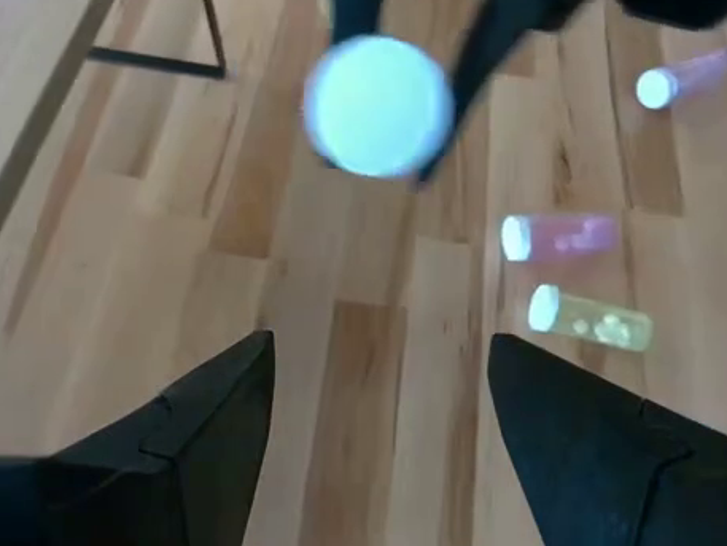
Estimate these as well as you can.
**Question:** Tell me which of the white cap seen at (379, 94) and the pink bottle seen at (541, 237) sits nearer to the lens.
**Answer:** The white cap is in front.

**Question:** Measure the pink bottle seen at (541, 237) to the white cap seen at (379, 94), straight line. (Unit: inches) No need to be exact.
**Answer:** Looks like 9 inches.

